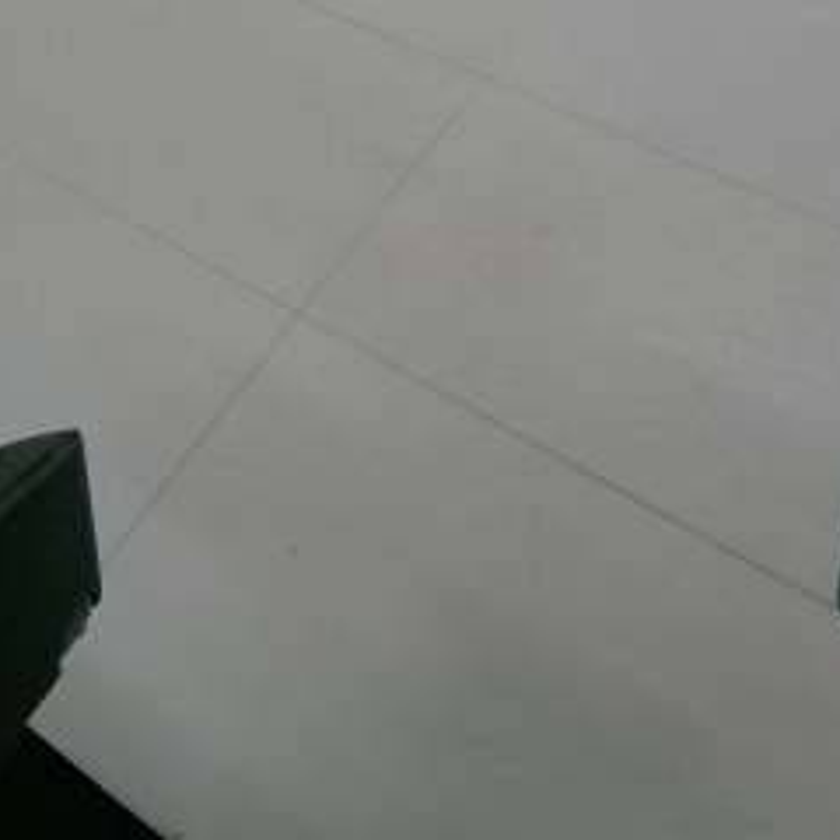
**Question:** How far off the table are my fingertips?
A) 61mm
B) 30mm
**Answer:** A)

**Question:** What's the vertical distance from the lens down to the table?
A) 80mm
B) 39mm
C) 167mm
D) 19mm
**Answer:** C)

